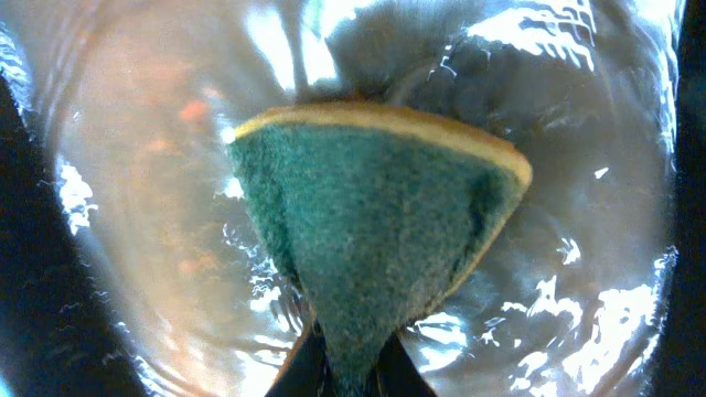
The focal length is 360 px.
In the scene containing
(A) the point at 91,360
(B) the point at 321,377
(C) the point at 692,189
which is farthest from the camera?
(A) the point at 91,360

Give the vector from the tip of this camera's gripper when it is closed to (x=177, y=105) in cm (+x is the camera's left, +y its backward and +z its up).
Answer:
(4.8, -0.5, 6.1)

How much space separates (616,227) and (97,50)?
0.496 feet

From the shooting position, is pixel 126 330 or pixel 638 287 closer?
pixel 638 287

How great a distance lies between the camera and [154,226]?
11.5 cm

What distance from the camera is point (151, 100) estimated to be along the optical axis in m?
0.101

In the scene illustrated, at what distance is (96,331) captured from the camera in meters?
0.122

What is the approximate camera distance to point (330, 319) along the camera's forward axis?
79mm

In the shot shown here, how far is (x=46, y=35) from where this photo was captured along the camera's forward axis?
0.098 meters

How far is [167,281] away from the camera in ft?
0.398

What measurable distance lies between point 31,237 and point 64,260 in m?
0.012

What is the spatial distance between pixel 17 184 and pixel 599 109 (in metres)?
0.160

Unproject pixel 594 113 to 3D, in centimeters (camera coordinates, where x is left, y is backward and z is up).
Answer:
(-6.1, -8.8, 2.1)

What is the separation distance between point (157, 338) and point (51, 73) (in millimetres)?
93

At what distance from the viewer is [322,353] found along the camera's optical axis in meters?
0.068

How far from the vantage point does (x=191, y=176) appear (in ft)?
0.352

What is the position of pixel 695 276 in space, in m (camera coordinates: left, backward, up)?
(-0.085, -0.087, -0.019)

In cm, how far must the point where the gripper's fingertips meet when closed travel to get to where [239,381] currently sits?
6.5

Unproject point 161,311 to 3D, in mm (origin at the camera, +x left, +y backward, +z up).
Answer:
(67, -126, -41)

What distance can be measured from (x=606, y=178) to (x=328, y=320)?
0.081m

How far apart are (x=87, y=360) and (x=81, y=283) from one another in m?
0.026

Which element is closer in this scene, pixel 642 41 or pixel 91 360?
pixel 642 41

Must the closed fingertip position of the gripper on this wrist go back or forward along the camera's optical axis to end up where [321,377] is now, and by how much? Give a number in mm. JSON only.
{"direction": "back", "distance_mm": 34}

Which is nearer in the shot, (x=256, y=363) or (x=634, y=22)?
(x=634, y=22)

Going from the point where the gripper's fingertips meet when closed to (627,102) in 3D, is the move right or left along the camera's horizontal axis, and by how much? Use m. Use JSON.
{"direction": "right", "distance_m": 0.068}

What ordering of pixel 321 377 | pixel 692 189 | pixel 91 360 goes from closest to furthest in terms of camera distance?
1. pixel 321 377
2. pixel 692 189
3. pixel 91 360

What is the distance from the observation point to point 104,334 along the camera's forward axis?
0.124 metres
